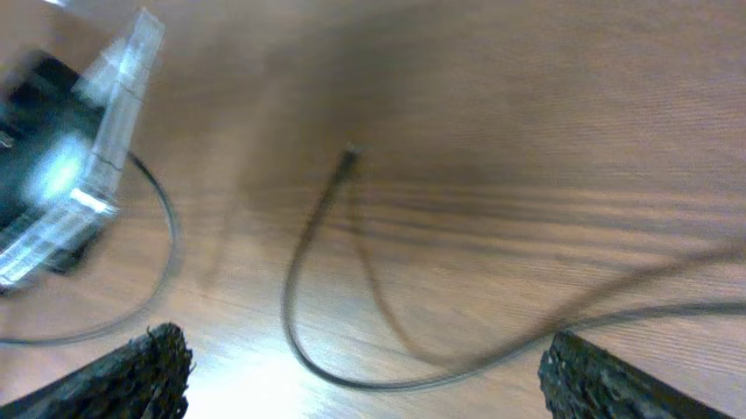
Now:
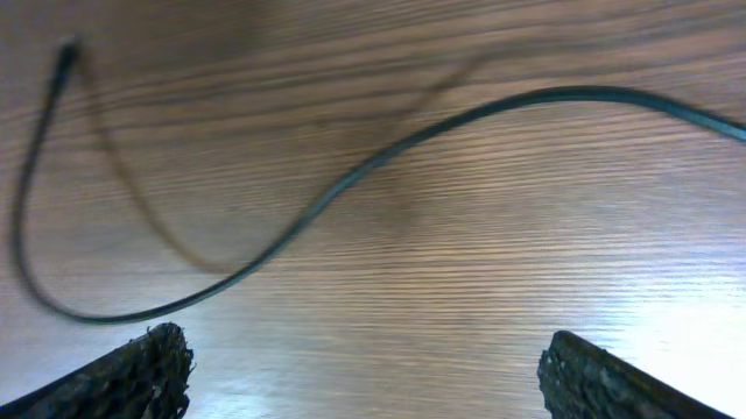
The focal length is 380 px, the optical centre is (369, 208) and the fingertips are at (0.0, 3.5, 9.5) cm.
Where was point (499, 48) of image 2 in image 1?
out of view
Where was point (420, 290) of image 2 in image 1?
out of view
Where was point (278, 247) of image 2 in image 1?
[496, 360]
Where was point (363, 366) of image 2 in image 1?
out of view
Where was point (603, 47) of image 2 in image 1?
out of view
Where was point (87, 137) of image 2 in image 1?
[345, 220]
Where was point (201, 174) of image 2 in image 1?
[434, 274]
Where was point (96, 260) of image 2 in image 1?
[325, 317]
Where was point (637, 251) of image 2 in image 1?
out of view
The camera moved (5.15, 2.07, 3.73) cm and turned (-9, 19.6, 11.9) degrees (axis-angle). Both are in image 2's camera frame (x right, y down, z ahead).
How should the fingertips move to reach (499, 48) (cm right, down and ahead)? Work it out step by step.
Match in image 1: out of view, so can't triangulate
Depth ≈ 15.4 cm
Right of the camera = (x - centre x) * depth / focal length = (499 - 369) * 15.4 / 380 = 5.3 cm
Down from the camera = (y - centre y) * depth / focal length = (48 - 208) * 15.4 / 380 = -6.5 cm
Offset = (right, down, depth) - fingertips = (5.3, -6.5, 15.4) - (0.0, 3.5, 9.5) = (5.3, -10.0, 5.9) cm
Between the fingers? no
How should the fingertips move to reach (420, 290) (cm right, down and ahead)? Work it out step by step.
Match in image 1: out of view, so can't triangulate
Depth ≈ 17.2 cm
Right of the camera = (x - centre x) * depth / focal length = (420 - 369) * 17.2 / 380 = 2.3 cm
Down from the camera = (y - centre y) * depth / focal length = (290 - 208) * 17.2 / 380 = 3.7 cm
Offset = (right, down, depth) - fingertips = (2.3, 3.7, 17.2) - (0.0, 3.5, 9.5) = (2.3, 0.2, 7.7) cm
Between the fingers? no
